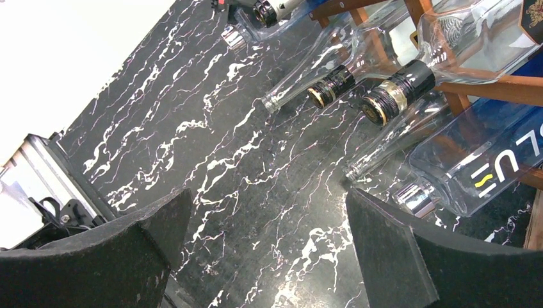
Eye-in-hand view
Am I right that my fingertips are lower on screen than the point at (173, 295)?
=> No
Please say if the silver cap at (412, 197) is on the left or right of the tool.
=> Right
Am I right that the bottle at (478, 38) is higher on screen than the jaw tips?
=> Yes
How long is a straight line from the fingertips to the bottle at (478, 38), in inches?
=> 7.8 inches
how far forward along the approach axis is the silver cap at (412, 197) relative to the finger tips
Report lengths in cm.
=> 5.5 centimeters
